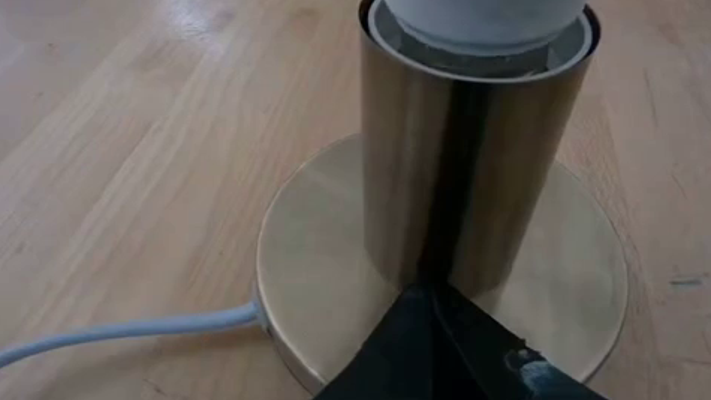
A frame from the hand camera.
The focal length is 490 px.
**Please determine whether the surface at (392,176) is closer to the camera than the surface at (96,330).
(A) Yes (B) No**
A

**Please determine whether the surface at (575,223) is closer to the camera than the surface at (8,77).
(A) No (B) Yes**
B

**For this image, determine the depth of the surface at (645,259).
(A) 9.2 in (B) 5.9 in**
B

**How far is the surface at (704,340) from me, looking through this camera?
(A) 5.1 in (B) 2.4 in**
A

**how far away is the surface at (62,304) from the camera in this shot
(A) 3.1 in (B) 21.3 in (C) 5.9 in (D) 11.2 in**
C

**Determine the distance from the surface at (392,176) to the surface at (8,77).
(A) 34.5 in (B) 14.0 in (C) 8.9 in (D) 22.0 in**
C

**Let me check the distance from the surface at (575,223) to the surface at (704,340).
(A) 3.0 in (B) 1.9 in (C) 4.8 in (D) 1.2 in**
B

